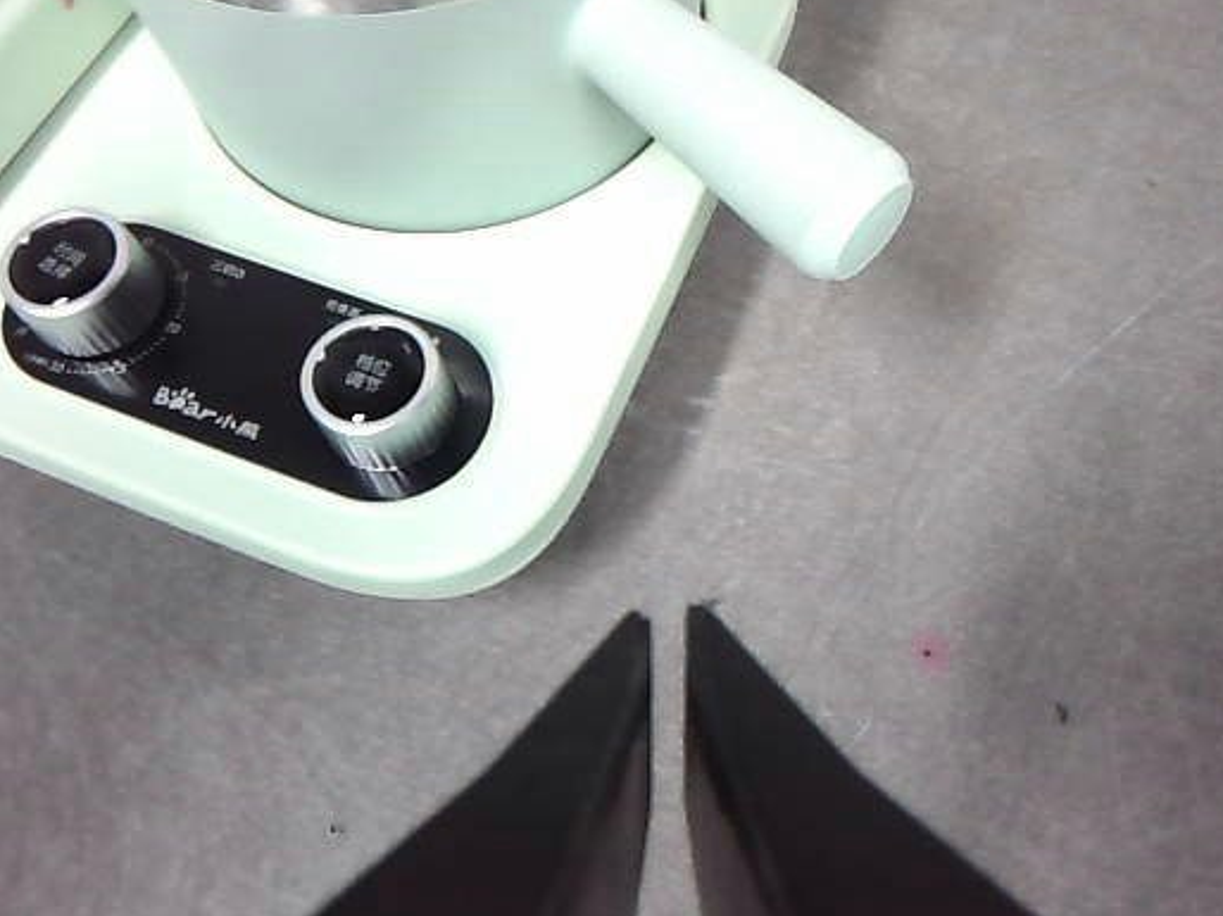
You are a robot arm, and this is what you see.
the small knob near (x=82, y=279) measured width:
3.8 cm.
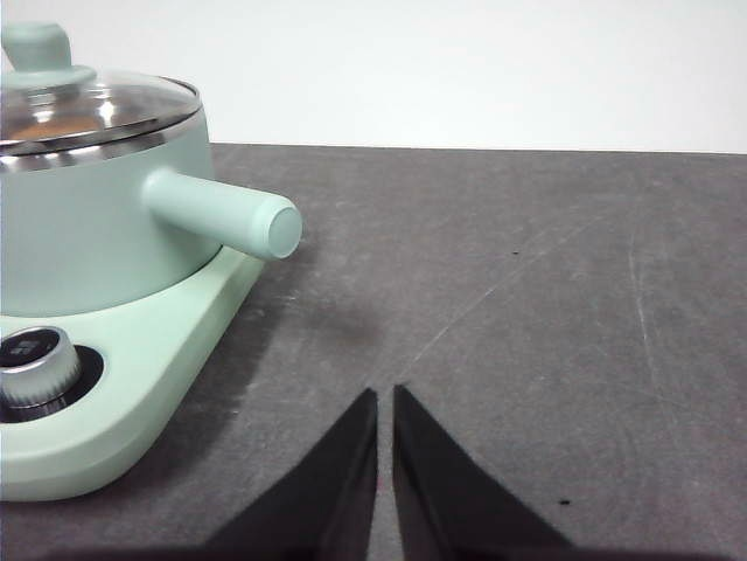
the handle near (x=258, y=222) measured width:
2.7 cm.
